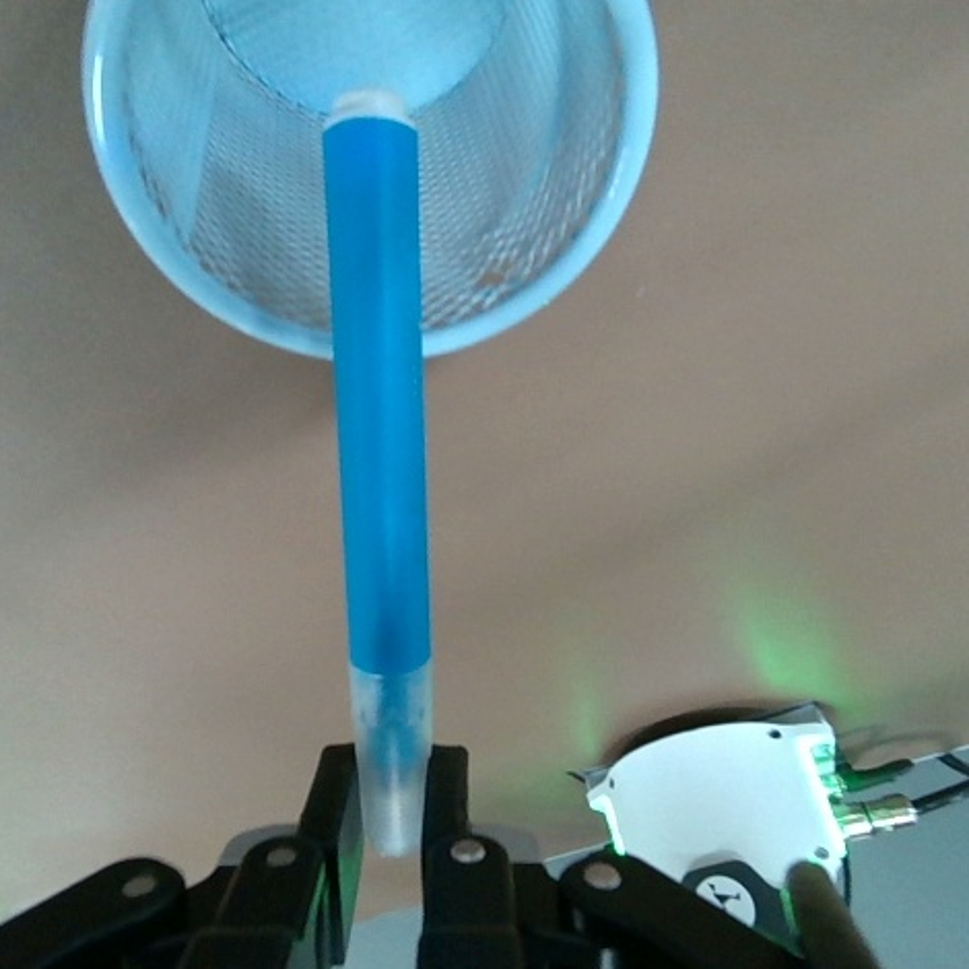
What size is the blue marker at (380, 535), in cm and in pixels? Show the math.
Real size ≈ 13.7 cm
Opposite edges: (369, 91), (389, 854)
Size in pixels = √((389 - 369)² + (854 - 91)²) = 763 px
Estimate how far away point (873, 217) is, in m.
0.260
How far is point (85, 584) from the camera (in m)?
0.376
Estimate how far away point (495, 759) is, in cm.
58.7
